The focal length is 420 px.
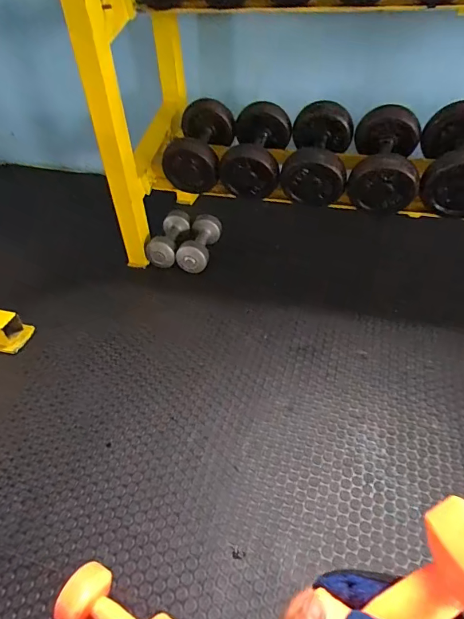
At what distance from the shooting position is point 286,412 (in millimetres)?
882

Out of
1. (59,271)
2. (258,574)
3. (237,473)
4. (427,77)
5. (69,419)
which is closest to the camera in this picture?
(258,574)

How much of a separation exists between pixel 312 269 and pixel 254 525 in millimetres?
652

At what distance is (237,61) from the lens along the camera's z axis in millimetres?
1299

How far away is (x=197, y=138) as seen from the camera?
116.1 centimetres

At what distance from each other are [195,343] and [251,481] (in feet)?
1.23

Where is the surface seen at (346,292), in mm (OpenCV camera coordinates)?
(306, -47, 1106)

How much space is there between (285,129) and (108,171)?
479mm

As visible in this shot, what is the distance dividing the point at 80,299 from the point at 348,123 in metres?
1.30

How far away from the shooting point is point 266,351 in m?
1.00

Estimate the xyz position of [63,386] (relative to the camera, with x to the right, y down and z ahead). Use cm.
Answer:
(-38.1, 17.4, 93.8)

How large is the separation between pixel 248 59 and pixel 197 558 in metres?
1.34

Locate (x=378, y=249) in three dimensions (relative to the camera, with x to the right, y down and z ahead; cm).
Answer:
(37.3, -15.4, 105.7)

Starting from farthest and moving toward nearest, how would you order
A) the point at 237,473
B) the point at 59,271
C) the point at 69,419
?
the point at 59,271, the point at 69,419, the point at 237,473

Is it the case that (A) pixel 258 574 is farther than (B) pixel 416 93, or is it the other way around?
(B) pixel 416 93

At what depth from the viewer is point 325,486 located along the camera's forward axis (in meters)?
0.76

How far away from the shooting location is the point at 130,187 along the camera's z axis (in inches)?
43.62

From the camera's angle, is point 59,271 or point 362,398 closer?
point 362,398

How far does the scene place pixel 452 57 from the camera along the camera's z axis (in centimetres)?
122.9

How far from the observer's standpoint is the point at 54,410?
91.2 centimetres

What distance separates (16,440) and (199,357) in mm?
424

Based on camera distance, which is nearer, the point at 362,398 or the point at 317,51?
the point at 362,398

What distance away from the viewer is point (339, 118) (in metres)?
1.06
